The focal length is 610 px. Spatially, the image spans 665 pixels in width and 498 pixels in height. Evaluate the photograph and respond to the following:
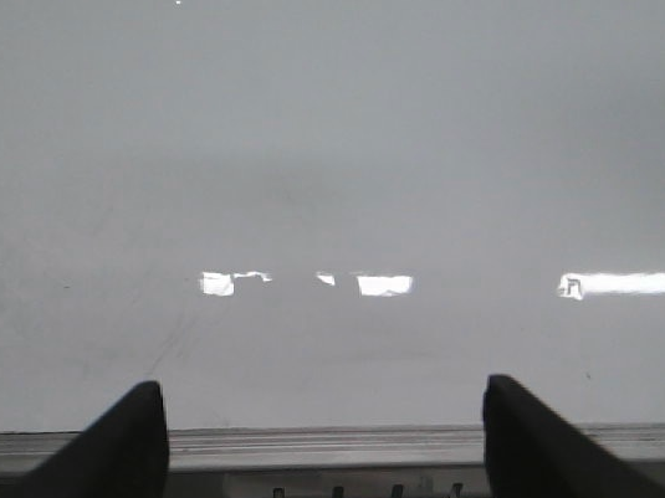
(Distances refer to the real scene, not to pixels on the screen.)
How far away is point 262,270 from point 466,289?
0.330 feet

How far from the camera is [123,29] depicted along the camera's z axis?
0.285m

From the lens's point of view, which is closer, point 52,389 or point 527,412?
point 527,412

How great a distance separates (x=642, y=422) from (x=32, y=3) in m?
0.353

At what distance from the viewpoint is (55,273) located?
11.27 inches

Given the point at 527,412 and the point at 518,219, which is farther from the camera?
the point at 518,219

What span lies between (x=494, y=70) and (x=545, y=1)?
41 mm

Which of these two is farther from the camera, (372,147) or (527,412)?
(372,147)

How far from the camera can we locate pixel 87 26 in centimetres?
28.3

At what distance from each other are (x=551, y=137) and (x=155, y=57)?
19.4 cm

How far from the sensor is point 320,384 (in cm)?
29.6

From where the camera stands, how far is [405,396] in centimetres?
29.9

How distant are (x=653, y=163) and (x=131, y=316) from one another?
26.6 centimetres

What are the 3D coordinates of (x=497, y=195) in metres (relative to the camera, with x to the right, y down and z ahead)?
(0.081, -0.026, 0.300)

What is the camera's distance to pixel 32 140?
0.284m

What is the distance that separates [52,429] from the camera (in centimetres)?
28.8

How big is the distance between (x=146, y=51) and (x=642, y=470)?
1.032ft

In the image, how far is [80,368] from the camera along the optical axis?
0.944ft

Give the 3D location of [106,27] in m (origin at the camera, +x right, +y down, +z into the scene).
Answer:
(-0.105, -0.102, 0.284)

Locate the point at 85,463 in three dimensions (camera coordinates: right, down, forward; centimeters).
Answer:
(-3.4, 3.0, 8.4)

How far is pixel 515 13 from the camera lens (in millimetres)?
299
